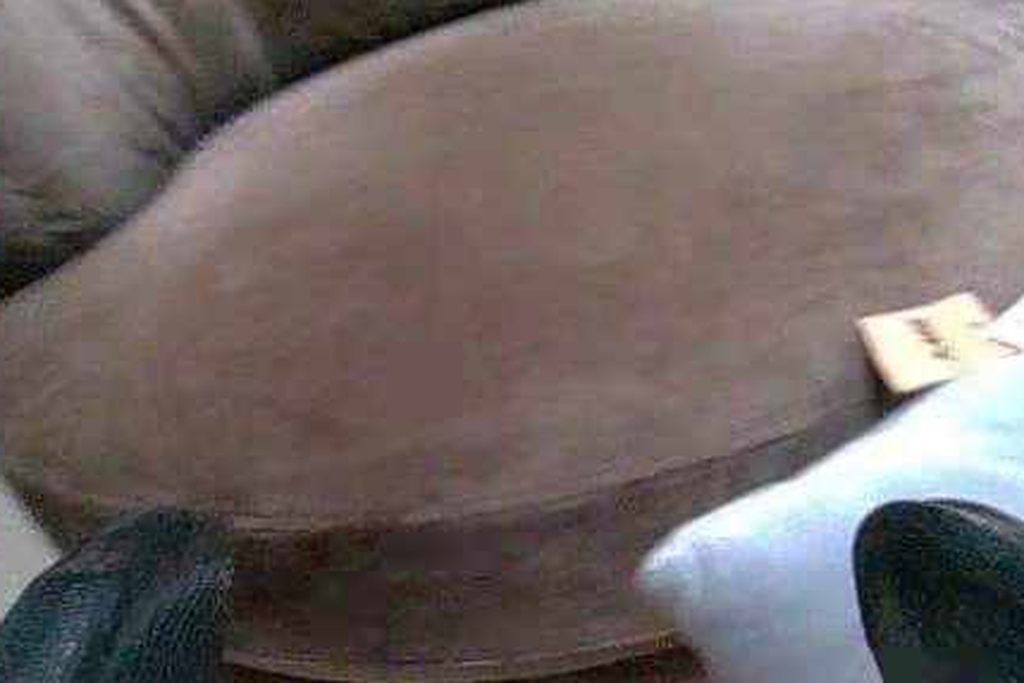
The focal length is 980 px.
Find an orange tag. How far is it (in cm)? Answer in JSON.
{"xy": [936, 342], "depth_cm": 40.4}
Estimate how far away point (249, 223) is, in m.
0.555
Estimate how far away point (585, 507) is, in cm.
43.0
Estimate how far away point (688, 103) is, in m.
0.526
